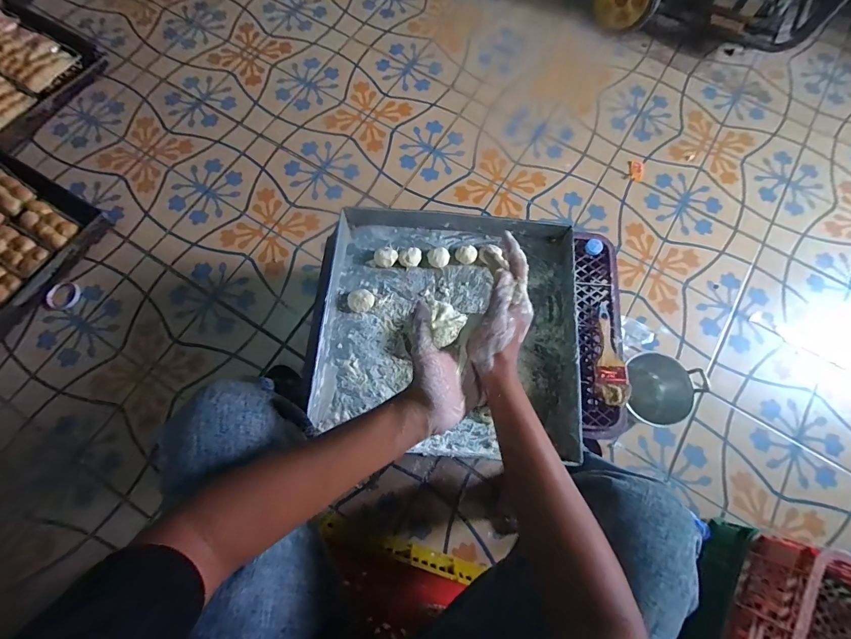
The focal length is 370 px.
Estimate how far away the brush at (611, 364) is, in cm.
69.2
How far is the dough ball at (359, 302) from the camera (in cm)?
71.1
